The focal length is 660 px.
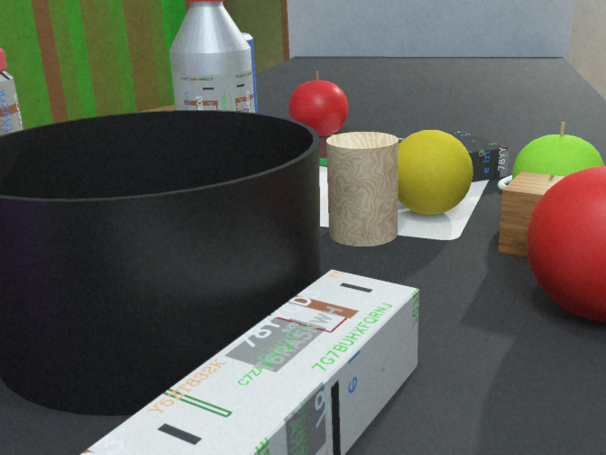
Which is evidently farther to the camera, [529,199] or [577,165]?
[577,165]

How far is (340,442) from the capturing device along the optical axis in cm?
24.2

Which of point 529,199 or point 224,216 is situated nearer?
point 224,216

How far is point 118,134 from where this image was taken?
39.6 cm

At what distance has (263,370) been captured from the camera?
0.761 feet

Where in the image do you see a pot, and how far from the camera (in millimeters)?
[136, 261], 253 millimeters

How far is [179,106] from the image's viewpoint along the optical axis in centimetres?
53.7

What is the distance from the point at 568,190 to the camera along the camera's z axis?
1.027 ft

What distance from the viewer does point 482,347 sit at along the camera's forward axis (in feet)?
1.028

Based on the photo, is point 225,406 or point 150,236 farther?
point 150,236

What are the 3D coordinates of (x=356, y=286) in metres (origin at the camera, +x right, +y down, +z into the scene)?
(0.024, 0.026, 0.290)

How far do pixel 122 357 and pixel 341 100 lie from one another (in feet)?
1.613

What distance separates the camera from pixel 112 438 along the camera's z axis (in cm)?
20.2

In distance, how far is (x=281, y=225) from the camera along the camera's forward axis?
0.282 m

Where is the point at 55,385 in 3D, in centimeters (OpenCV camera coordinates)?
(-10.2, 6.5, 27.9)

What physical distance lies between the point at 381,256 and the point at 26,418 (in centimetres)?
22.3

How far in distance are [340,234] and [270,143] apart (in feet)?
0.296

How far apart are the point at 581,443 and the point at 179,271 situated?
0.168 metres

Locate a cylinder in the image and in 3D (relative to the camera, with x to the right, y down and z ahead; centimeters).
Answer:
(362, 188), at (3.8, -2.5, 42.1)

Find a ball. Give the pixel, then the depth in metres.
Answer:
(433,171), 0.449 metres
